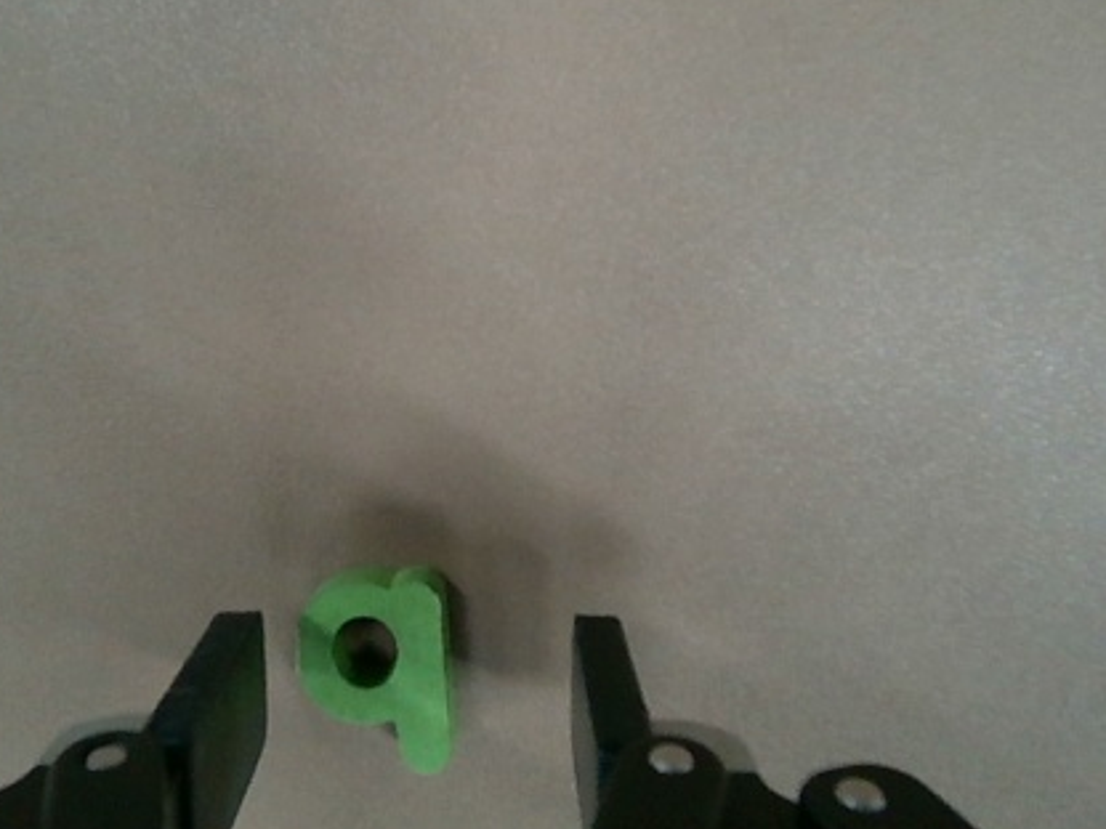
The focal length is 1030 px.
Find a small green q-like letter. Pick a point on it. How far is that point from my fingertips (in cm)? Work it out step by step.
Where the fingertips would meet: at (414, 706), depth ≈ 16.4 cm
Small green q-like letter: at (373, 631), depth ≈ 16.5 cm
Ahead = object depth - fingertip depth = 16.5 - 16.4 = 0.1 cm
Right of the fingertips ≈ -0.7 cm
Down from the fingertips ≈ -1.2 cm
Straight-line distance = sqrt(ahead^2 + right^2 + down^2) = sqrt(0.1^2 + (-0.7)^2 + (-1.2)^2) = 1.4 cm
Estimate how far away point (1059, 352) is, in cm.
15.8
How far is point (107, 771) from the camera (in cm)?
11.2
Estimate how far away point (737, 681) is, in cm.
16.6
